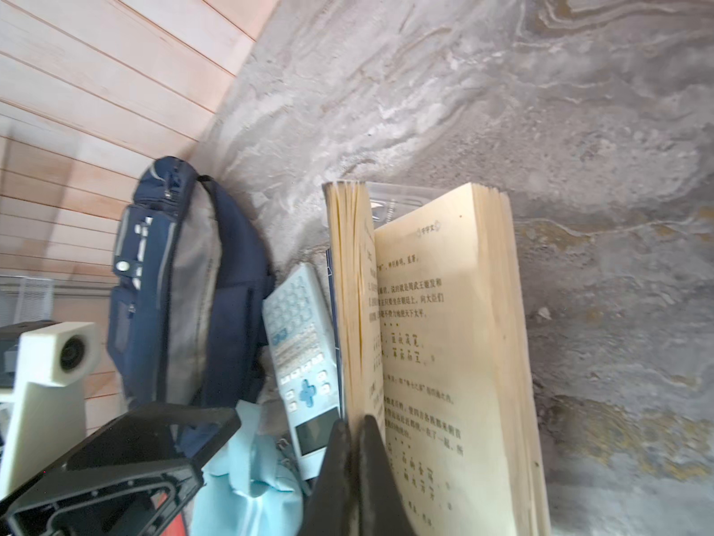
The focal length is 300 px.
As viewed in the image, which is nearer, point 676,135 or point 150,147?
point 676,135

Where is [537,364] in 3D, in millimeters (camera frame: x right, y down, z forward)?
(101, 51, 171)

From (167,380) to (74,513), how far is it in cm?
16.7

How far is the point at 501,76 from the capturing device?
7.77 inches

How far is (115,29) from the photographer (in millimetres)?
400

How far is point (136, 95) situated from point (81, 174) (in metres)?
0.21

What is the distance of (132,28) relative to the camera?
1.325 feet

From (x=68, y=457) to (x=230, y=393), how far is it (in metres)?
0.15

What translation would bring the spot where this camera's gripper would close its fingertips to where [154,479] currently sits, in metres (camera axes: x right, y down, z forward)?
(-0.101, 0.052, 0.058)

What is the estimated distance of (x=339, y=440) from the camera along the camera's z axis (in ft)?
0.26

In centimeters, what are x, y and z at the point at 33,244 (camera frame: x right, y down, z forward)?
(-72.3, -4.9, 65.2)

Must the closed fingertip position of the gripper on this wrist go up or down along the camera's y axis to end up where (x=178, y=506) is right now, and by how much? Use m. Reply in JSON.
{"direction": "down", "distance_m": 0.067}

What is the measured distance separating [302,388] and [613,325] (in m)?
0.23

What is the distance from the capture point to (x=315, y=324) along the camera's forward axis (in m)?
0.27

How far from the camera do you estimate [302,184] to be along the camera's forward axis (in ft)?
1.06

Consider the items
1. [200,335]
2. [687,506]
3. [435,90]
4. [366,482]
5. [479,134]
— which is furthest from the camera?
[200,335]

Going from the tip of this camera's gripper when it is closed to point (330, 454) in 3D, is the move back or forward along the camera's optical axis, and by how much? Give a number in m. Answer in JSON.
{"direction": "back", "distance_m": 0.020}

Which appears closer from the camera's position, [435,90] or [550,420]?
[550,420]

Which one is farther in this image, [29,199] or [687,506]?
[29,199]

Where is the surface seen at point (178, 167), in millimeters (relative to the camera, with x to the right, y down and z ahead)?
(-247, -130, 406)

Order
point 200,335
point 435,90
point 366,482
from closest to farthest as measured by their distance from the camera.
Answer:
point 366,482 → point 435,90 → point 200,335

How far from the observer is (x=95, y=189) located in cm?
58.7

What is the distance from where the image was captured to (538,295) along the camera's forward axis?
0.17 meters

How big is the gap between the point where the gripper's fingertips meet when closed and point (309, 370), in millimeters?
179

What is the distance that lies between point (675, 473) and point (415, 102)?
0.25 m

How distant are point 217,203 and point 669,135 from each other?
37.9 centimetres

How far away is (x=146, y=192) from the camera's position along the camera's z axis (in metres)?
0.50
